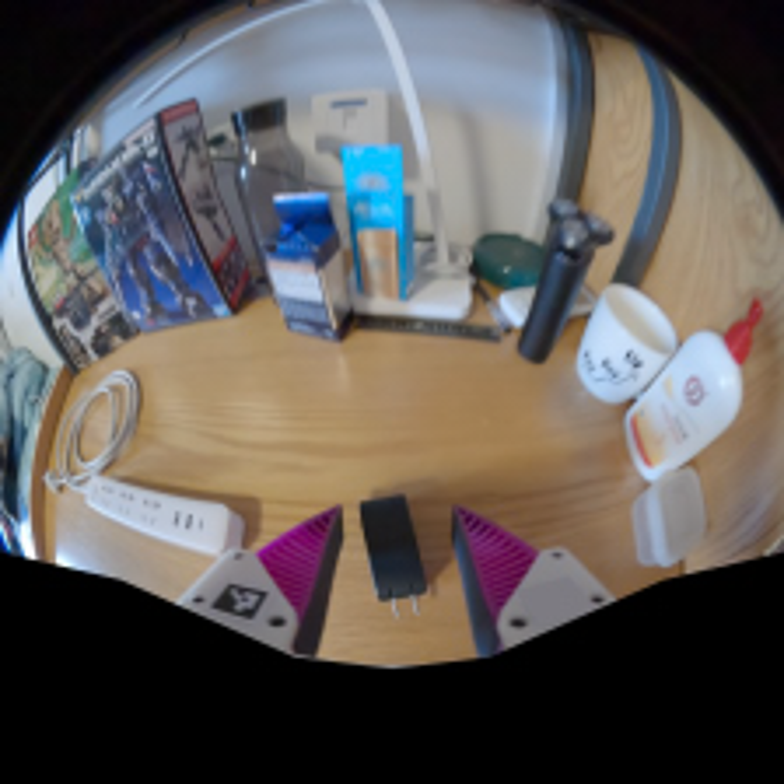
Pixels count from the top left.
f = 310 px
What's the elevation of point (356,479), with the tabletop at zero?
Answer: 0.0 cm
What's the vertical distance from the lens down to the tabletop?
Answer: 22.9 cm
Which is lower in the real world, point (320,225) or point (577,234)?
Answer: point (320,225)
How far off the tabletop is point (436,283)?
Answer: 2.5 cm
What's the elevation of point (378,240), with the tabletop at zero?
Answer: 9.6 cm
